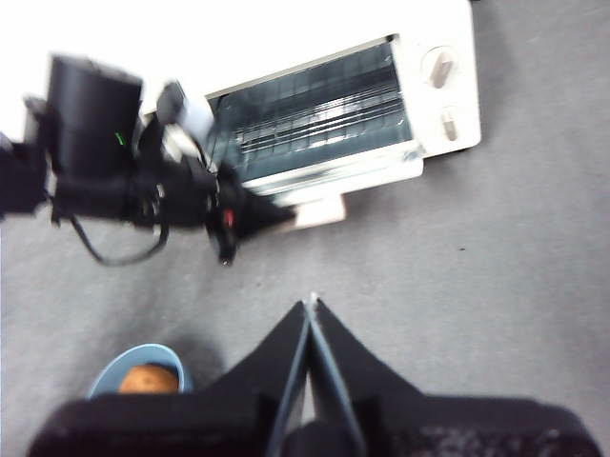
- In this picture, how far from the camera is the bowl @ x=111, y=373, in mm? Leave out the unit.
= 478
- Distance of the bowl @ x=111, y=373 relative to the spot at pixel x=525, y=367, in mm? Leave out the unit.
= 426
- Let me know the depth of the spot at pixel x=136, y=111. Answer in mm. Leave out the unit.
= 318
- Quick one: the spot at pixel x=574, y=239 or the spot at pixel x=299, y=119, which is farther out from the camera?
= spot at pixel x=299, y=119
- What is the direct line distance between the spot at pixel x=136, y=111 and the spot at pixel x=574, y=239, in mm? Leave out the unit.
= 424
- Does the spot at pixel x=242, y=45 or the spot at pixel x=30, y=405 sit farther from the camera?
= spot at pixel x=30, y=405
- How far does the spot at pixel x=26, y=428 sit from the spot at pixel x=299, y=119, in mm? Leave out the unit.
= 539
